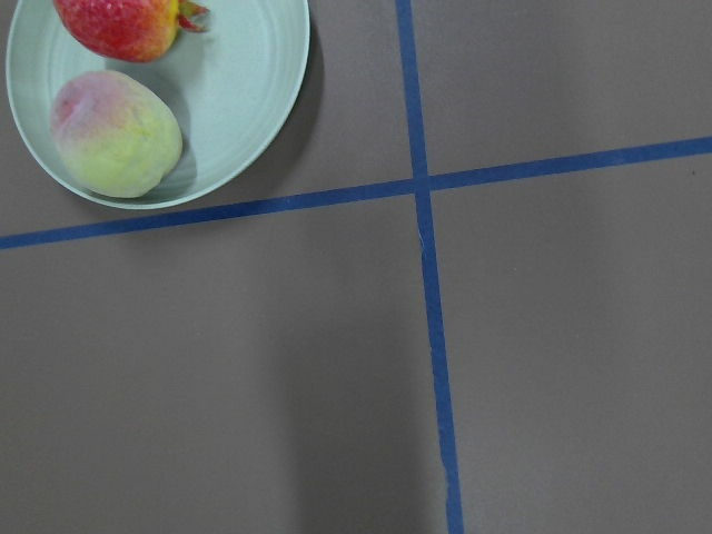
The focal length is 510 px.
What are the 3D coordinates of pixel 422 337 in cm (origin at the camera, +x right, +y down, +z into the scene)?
(4.4, 4.8, 34.0)

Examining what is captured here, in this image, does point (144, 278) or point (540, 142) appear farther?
point (144, 278)

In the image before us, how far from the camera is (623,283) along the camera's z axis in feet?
1.05

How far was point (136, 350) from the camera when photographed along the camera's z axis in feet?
1.23

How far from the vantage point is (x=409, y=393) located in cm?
34.0

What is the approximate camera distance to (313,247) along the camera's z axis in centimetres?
35.5

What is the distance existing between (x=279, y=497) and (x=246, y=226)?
19.0 centimetres

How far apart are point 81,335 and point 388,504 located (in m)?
0.26

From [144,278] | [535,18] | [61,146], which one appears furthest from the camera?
[144,278]

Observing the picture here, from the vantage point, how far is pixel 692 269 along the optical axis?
0.31 metres

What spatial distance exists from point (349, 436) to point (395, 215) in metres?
0.15

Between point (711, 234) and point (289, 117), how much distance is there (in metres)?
0.28

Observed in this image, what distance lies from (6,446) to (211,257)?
22.2 centimetres

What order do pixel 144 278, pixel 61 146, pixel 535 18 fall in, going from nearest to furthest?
1. pixel 61 146
2. pixel 535 18
3. pixel 144 278

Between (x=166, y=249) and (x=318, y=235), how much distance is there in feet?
0.38

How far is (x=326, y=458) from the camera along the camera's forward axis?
34.9 centimetres

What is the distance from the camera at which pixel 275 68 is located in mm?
356

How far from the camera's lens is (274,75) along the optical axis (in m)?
0.35

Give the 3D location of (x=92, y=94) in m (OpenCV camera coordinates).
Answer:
(-0.157, -0.102, 0.306)

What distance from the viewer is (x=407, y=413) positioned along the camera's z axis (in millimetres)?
340

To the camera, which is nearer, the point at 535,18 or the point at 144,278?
the point at 535,18

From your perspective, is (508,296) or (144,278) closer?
(508,296)

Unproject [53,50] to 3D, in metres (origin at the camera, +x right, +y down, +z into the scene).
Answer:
(-0.229, -0.162, 0.387)
